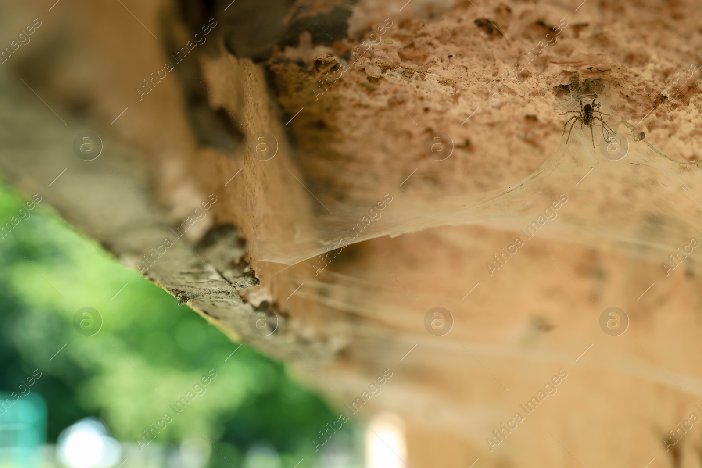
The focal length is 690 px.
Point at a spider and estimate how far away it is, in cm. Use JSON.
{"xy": [588, 120], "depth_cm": 34.1}
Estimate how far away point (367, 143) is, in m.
0.389
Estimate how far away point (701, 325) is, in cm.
44.0
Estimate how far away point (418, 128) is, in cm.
38.0
